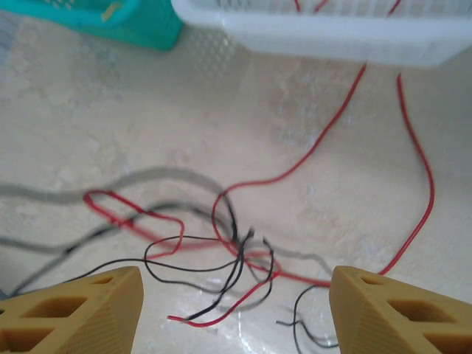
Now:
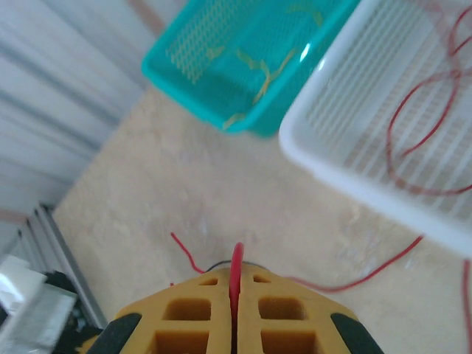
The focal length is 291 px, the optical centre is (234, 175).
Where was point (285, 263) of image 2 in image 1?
[227, 169]
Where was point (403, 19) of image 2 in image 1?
out of view
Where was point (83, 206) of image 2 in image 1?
out of view
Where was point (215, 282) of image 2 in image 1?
on the gripper
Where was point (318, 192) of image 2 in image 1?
[240, 83]
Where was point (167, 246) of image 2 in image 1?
[89, 206]
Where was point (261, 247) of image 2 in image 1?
[196, 163]
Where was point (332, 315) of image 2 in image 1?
on the gripper
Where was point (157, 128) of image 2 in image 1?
[38, 84]
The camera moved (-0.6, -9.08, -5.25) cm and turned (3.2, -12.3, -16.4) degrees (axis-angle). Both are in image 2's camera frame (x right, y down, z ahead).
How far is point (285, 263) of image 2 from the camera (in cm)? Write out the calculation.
Same point in image 1: (227, 169)
Lens distortion: small
With the camera's turn undone = (227, 169) rotated by (-3.2, 12.3, 16.4) degrees = (289, 192)
Shift in y = 192 - 263 = -71 px
Pixels from centre = 192 - 175 = 17 px
Depth = (focal length * move down - pixels from centre * move ahead) / shift = (291 * (-9.08) - 17 * (-5.25)) / (-71) = (-2642.28 - (-89.25)) / (-71) = -2553.03 / (-71) = 36.0 cm
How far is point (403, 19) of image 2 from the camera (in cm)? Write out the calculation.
Same point in image 1: out of view, so can't triangulate
Estimated depth ~ 35.4 cm
